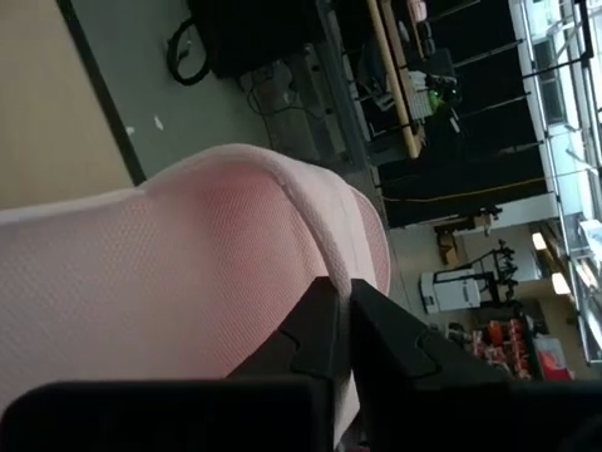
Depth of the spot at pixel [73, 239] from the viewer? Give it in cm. ~15.5 centimeters
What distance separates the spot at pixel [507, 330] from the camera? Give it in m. ~2.808 meters
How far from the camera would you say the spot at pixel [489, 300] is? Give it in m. ~4.783 meters
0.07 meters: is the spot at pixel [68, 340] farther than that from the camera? yep
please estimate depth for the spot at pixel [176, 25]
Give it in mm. ~1886 millimeters
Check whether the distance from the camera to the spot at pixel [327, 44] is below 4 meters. yep
